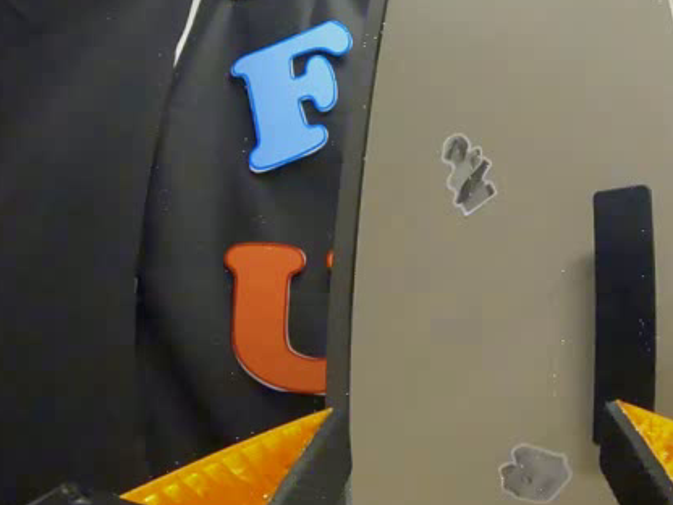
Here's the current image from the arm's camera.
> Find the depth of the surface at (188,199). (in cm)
87.9 cm or so.
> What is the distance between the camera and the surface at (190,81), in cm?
Looks like 91.3 cm.
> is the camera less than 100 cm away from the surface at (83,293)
Yes.
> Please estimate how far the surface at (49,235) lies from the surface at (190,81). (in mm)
438 mm or so.
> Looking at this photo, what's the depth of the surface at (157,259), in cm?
Roughly 86.7 cm from the viewpoint.
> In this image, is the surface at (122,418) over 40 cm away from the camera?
Yes.
